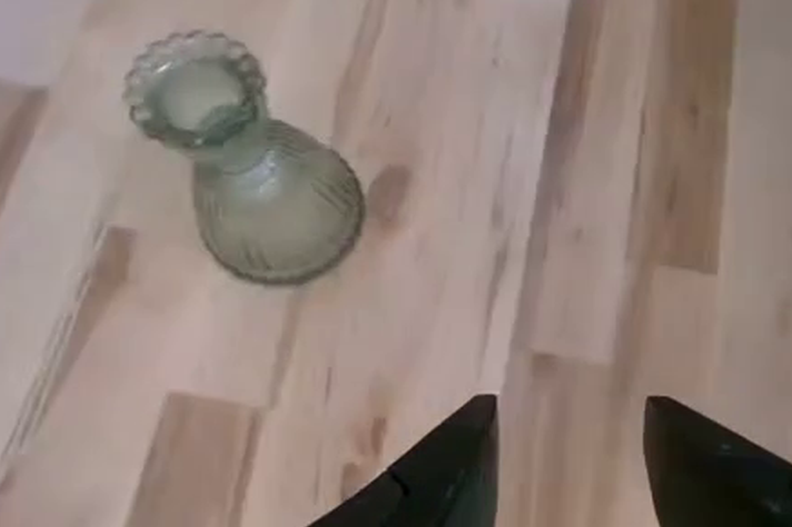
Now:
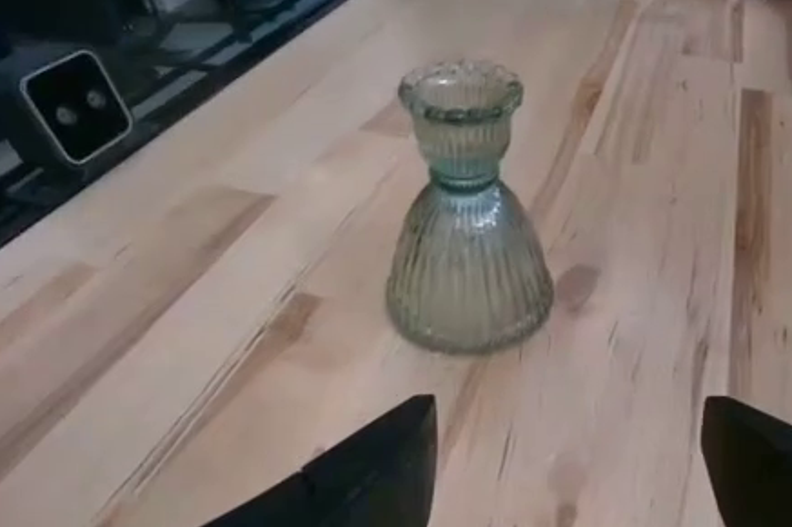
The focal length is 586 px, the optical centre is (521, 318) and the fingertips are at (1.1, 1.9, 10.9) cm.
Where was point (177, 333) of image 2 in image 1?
out of view
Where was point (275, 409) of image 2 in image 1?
[123, 357]
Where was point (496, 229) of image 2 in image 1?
[279, 195]
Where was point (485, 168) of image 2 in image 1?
[254, 151]
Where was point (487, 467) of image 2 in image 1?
[315, 393]
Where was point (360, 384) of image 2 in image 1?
[196, 322]
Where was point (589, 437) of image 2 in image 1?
[398, 355]
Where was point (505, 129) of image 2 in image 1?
[260, 123]
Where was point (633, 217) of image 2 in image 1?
[449, 91]
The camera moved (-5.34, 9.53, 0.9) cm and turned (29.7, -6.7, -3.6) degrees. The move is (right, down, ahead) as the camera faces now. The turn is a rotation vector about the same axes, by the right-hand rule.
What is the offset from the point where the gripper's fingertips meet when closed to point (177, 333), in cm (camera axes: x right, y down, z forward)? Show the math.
Same point in image 1: out of view, so can't triangulate
Depth by eye ~ 23.1 cm
Right of the camera = (x - centre x) * depth / focal length = (177 - 521) * 23.1 / 586 = -13.6 cm
Down from the camera = (y - centre y) * depth / focal length = (333 - 318) * 23.1 / 586 = 0.6 cm
Offset = (right, down, depth) - fingertips = (-13.6, 0.6, 23.1) - (1.1, 1.9, 10.9) = (-14.7, -1.3, 12.2) cm
Would closing now pinch that exact spot? no
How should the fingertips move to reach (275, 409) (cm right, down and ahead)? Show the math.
Same point in image 1: (123, 357)
Lens distortion: small
With the camera's turn undone = (123, 357) rotated by (-29.7, 6.7, 3.6) degrees = (148, 660)
Parallax in y = 660 - 409 = 251 px
Pixels from centre = 660 - 318 = 342 px
Depth = (focal length * move down - pixels from centre * move ahead) / parallax = (586 * 9.53 - 342 * 0.9) / 251 = (5584.58 - 307.8) / 251 = 5276.78 / 251 = 21.0 cm
Right of the camera = (x - centre x) * depth / focal length = (275 - 521) * 21.0 / 586 = -8.8 cm
Down from the camera = (y - centre y) * depth / focal length = (409 - 318) * 21.0 / 586 = 3.3 cm
Offset = (right, down, depth) - fingertips = (-8.8, 3.3, 21.0) - (1.1, 1.9, 10.9) = (-9.9, 1.4, 10.1) cm
Would closing now pinch that exact spot? no
